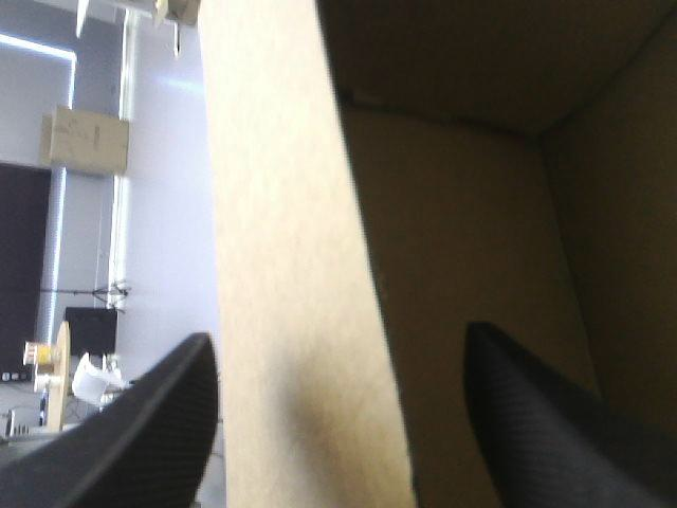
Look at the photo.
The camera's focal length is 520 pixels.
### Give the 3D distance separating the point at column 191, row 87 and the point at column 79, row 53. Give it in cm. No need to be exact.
~145 cm.

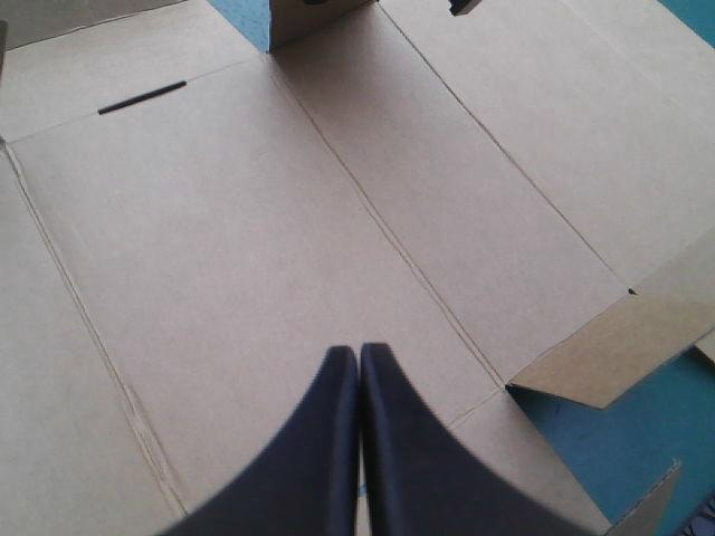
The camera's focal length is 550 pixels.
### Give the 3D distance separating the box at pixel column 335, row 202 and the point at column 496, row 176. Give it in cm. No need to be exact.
~12 cm.

